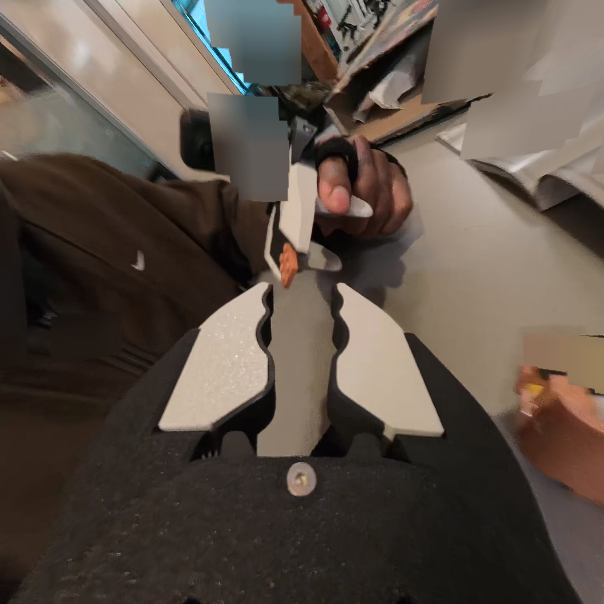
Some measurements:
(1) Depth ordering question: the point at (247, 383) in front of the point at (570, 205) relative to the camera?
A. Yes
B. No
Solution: A
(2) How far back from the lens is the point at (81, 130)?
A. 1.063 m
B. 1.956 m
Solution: B
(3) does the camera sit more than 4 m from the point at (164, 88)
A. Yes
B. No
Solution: B
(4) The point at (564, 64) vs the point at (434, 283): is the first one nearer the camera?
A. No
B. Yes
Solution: A
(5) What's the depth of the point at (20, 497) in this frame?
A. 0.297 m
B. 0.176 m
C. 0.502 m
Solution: B
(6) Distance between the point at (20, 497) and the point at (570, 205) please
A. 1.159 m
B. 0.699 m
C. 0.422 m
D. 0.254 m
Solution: C
